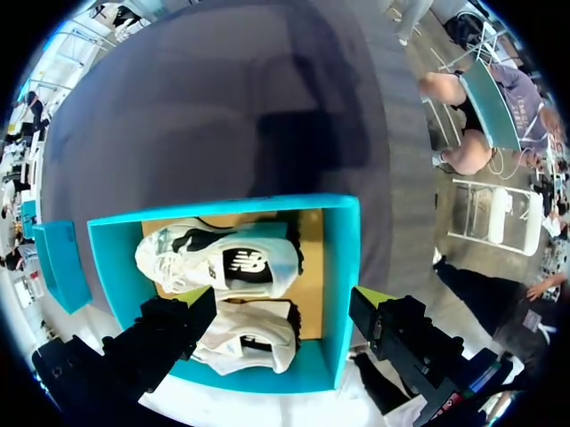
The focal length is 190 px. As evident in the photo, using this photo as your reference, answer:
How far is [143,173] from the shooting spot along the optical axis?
0.968ft

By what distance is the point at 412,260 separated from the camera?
0.306 metres

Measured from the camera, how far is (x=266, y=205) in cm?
15.9

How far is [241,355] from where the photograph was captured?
0.233m

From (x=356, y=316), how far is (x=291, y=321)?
0.244 meters

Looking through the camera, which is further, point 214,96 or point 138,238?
point 138,238

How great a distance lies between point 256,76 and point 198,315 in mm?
355

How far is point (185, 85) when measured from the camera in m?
0.268

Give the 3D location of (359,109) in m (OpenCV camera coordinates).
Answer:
(0.132, -0.189, 0.271)

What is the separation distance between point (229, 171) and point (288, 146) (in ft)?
0.337

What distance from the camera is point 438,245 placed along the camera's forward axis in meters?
1.089

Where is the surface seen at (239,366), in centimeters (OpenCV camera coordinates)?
(-7.2, 24.2, 22.9)

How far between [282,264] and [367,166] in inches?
8.38

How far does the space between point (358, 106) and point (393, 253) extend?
0.273m

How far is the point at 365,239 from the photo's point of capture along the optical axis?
30.1 centimetres

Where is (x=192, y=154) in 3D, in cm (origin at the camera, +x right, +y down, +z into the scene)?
(-15.8, -11.1, 28.8)

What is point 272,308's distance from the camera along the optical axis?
29.8 cm

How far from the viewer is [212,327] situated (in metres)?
0.240

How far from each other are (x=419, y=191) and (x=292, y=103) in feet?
0.917

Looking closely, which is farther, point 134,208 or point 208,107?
point 134,208
